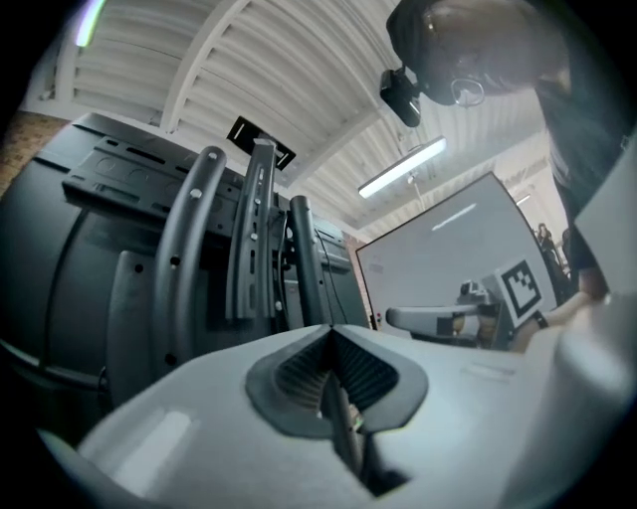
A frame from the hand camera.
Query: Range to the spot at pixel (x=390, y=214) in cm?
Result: 285.3
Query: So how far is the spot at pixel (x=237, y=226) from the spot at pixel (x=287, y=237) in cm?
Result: 11.2
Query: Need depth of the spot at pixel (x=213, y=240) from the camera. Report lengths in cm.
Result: 20.4
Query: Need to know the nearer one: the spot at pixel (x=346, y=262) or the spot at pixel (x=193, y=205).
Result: spot at pixel (x=193, y=205)
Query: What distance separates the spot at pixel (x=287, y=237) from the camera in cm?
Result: 32.2
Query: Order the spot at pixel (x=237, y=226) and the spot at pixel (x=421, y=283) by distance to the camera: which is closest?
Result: spot at pixel (x=237, y=226)
